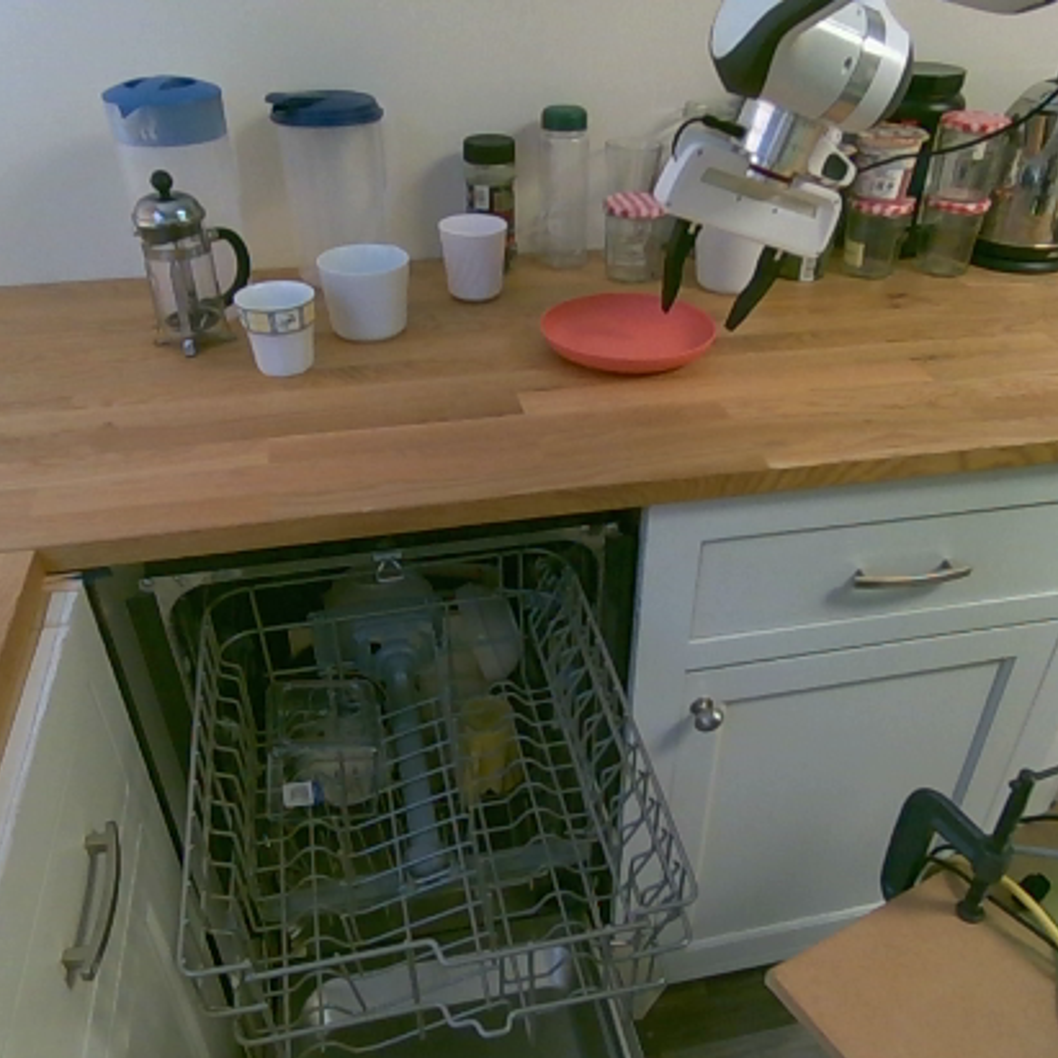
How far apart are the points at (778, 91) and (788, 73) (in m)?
0.019
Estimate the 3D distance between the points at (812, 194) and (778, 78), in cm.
19.5
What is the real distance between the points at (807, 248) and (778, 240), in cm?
3.6
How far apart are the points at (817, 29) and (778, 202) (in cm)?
21.0
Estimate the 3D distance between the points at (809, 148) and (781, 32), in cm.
18.4
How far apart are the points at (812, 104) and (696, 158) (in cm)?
13.5
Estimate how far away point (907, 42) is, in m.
0.872
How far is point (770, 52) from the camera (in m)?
0.845
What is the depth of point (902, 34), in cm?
87.1
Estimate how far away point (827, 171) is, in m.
1.018
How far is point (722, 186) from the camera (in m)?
1.021
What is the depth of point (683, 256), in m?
1.063
